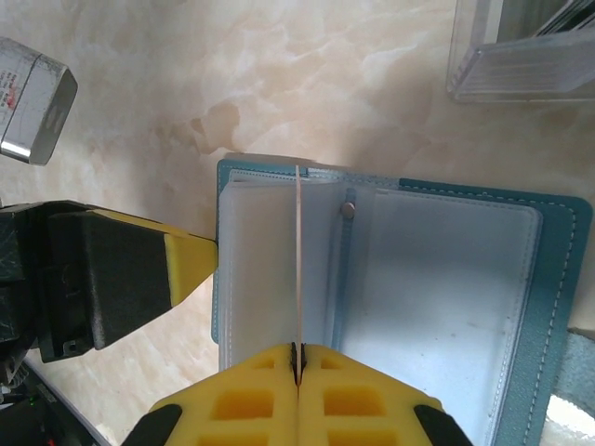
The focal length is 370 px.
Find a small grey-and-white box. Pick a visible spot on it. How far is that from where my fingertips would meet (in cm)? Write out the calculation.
Where the fingertips would meet: pixel (300, 365), depth ≈ 9.3 cm
Small grey-and-white box: pixel (28, 103), depth ≈ 14.0 cm
Forward = object depth − fingertip depth = 14.0 − 9.3 = 4.7 cm
Right of the fingertips ≈ -10.5 cm
Down from the fingertips ≈ -8.3 cm
Total distance = √(forward² + right² + down²) = √(4.7² + (-10.5)² + (-8.3)²) = 14.2 cm
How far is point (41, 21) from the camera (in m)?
0.32
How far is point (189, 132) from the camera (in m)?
0.21
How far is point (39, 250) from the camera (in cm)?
14.7
